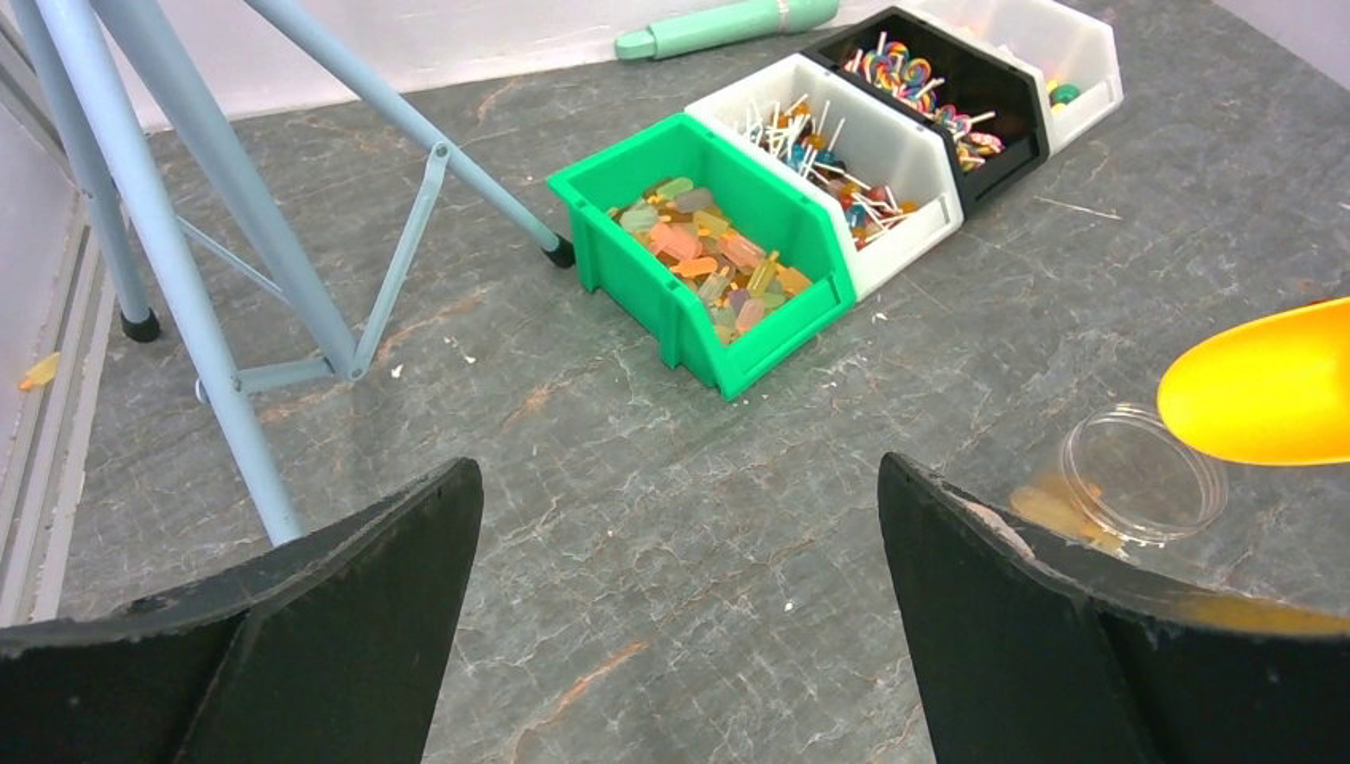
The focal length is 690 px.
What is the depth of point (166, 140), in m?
0.582
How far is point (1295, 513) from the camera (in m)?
0.409
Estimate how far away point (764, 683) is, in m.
0.348
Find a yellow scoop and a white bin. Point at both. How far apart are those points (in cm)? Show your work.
Yellow scoop: pixel (1253, 390), depth: about 27.5 cm
White bin: pixel (892, 152), depth: about 50.9 cm
Offset across the image: about 19.1 cm
Depth offset = 50.9 - 27.5 = 23.4 cm
Straight-line distance = sqrt(offset across the image^2 + depth offset^2) = sqrt(19.1^2 + 23.4^2) = 30.2 cm
